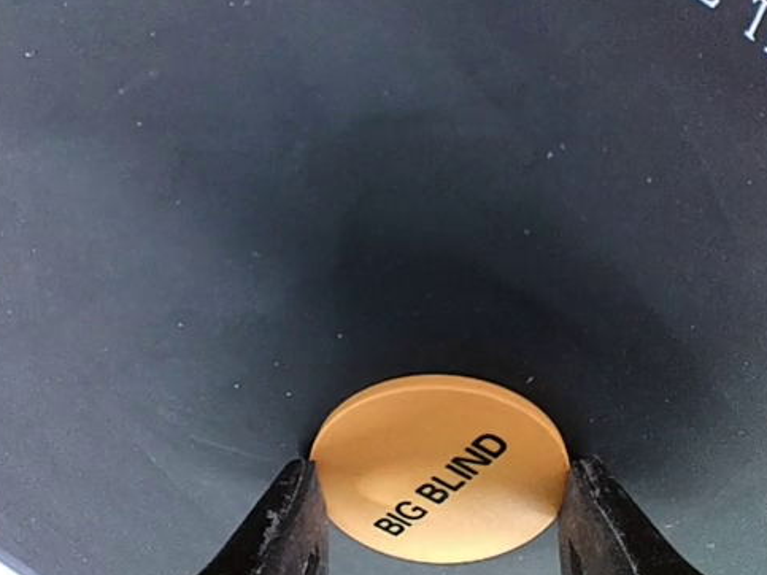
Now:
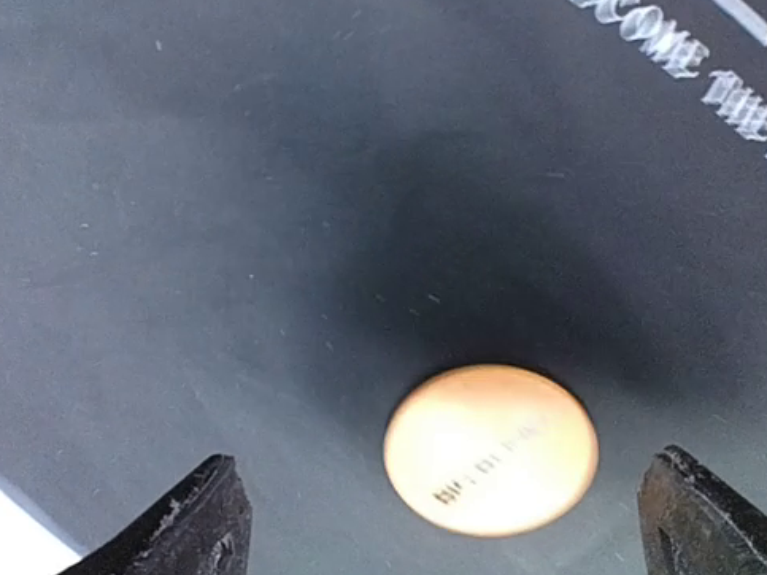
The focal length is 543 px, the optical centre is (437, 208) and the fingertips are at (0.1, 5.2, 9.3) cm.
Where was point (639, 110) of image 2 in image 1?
[651, 53]
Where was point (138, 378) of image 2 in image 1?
[89, 445]
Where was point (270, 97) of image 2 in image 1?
[165, 99]
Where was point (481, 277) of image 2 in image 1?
[456, 293]
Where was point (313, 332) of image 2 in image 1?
[265, 383]
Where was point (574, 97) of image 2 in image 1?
[565, 47]
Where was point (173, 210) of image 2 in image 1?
[79, 254]
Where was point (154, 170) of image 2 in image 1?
[50, 209]
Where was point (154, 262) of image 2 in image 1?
[72, 317]
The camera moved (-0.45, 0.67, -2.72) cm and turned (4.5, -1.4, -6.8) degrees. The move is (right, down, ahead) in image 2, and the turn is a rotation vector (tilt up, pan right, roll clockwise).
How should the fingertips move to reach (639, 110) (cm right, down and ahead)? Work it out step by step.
In image 1: (651, 53)
Lens distortion: large, but it mostly cancels out here
Without the rotation = (651, 53) rotated by (-4.5, 1.4, 6.8) degrees = (677, 124)
Disparity in x = 677 - 639 = 38 px
Pixels from centre = 677 - 437 = 240 px
Depth = (focal length × move right - pixels from centre × move ahead) / disparity = (543 × (-0.45) - 240 × (-2.72)) / 38 = (-244.35 - (-652.8)) / 38 = 408.45 / 38 = 10.7 cm
Right of the camera ≈ 4.2 cm
Down from the camera ≈ -2.1 cm
Offset = (right, down, depth) - fingertips = (4.2, -2.1, 10.7) - (0.1, 5.2, 9.3) = (4.1, -7.3, 1.4) cm
Would the fingertips close on that exact spot? no
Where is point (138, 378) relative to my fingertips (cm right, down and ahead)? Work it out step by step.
In image 1: (89, 445)
Lens distortion: too large to triangulate
Depth ≈ 12.1 cm
Right of the camera ≈ -7.7 cm
Down from the camera ≈ 4.4 cm
Offset = (right, down, depth) - fingertips = (-7.7, 4.4, 12.1) - (0.1, 5.2, 9.3) = (-7.8, -0.8, 2.8) cm
Would the fingertips close on that exact spot? no
